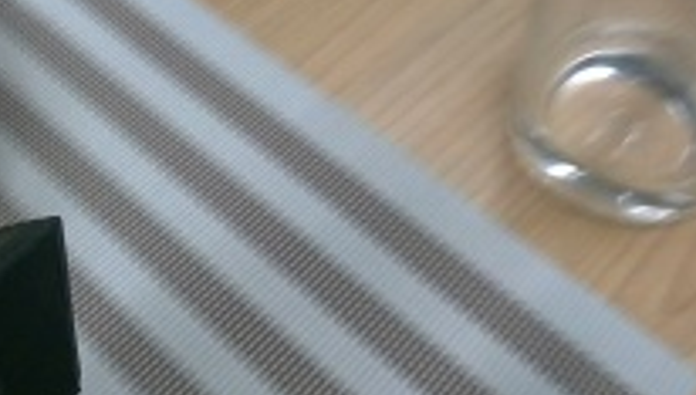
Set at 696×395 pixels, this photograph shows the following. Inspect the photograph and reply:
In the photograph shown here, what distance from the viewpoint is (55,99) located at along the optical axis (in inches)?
8.57

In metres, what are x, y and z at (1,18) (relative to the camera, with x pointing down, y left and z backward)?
(-0.057, 0.110, -0.235)

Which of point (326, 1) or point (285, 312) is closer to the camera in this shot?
point (285, 312)

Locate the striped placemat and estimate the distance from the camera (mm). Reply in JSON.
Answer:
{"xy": [309, 376], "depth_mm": 173}

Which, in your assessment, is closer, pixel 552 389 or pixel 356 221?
pixel 552 389

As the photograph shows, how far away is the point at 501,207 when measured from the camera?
19.9 cm

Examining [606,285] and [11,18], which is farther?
[11,18]

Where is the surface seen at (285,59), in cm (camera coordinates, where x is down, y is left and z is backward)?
(-4.2, 1.9, -22.6)

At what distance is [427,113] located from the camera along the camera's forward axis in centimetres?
21.5

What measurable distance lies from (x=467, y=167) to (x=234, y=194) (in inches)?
2.56

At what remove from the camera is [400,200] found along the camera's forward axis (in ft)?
0.65

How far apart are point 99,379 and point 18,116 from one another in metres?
0.09

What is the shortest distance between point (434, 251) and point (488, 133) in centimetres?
4.2

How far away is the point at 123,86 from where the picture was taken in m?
0.22

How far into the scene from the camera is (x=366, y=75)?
222mm

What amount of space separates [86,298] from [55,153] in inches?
1.87

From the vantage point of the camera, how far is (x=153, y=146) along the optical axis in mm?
209

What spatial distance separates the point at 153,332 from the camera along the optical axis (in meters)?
0.18
